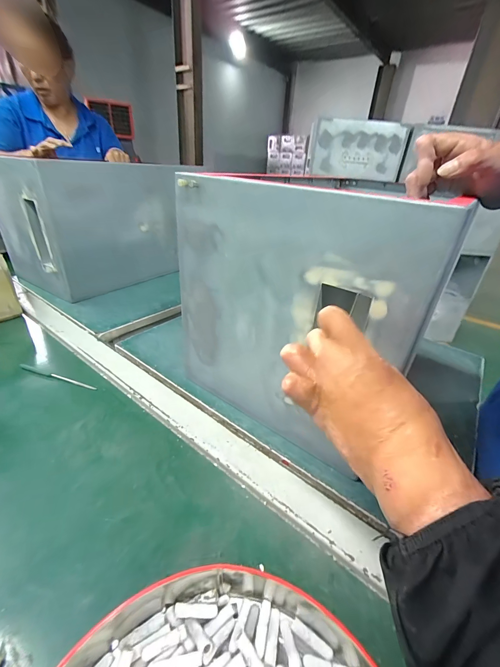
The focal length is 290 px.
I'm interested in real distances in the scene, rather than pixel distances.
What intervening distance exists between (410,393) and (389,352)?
0.078 m

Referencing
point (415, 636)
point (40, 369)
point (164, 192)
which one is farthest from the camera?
point (164, 192)

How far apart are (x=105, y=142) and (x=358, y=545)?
1.400m

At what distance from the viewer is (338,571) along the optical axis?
0.925 feet

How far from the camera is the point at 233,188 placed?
12.07 inches

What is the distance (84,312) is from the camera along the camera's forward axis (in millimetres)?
684

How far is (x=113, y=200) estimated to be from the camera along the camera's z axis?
0.721 m

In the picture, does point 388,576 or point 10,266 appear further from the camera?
point 10,266

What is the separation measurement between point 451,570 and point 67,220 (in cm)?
83.7

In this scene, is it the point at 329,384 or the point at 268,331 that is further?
the point at 268,331

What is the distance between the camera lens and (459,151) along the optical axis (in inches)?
11.30

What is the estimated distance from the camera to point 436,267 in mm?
227

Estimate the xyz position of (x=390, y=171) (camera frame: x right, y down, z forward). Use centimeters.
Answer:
(82.3, -95.1, 171.0)

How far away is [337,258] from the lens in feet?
0.894

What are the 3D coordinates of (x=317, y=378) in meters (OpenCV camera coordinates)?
(0.050, 0.033, 0.217)

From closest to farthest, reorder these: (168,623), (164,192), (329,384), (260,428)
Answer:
(329,384), (168,623), (260,428), (164,192)

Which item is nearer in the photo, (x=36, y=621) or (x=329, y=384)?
(x=329, y=384)

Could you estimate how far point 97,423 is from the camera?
41.5 cm

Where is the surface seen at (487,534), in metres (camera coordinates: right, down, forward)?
(0.116, 0.098, 0.142)

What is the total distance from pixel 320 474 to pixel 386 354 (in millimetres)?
189

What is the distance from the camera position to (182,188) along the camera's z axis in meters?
0.347

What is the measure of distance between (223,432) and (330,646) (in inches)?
8.97
